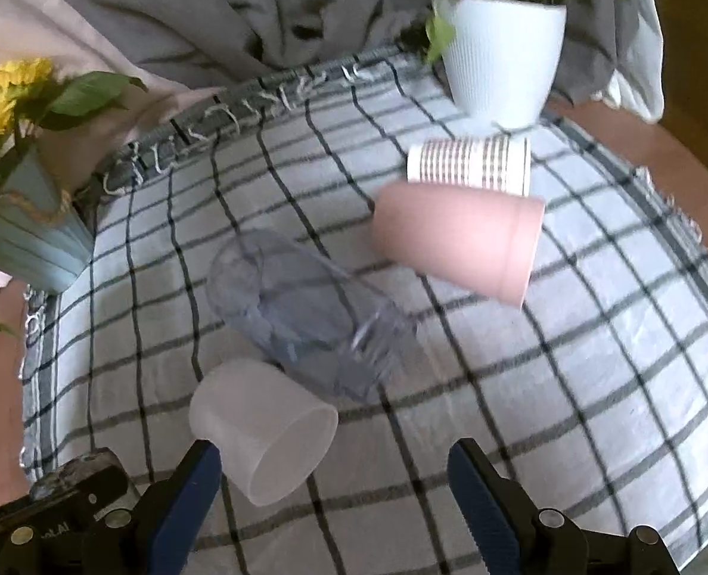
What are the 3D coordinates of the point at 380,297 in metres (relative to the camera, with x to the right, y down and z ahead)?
(0.014, 0.005, 0.199)

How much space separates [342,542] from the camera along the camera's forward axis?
17.4cm

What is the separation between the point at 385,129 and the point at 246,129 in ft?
0.581

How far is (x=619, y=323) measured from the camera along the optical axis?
21.8 cm

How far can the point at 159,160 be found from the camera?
412mm

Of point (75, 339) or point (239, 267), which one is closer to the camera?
point (239, 267)

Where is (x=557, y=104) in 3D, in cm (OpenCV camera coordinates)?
(26.5, -25.0, 38.5)

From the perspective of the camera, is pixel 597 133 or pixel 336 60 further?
pixel 336 60

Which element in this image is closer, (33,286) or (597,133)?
(33,286)

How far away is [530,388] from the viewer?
207mm

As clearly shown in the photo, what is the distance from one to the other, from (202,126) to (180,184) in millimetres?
85

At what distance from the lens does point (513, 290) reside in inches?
7.94

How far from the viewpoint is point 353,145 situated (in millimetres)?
366

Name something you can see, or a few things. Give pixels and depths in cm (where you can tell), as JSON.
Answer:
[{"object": "striped paper cup", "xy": [468, 167], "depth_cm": 24.9}, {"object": "pink cup", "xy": [459, 241], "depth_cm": 21.4}, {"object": "white plant pot", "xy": [501, 62], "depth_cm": 28.8}, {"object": "clear bluish cup", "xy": [304, 318]}, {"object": "sunflower pot", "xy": [24, 235]}, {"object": "frosted white cup", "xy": [263, 432], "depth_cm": 15.5}]

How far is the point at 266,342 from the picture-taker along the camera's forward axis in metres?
0.197

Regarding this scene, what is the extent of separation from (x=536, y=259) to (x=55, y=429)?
0.446 metres

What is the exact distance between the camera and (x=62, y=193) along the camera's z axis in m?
0.299

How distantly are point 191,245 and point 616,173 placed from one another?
0.434 m
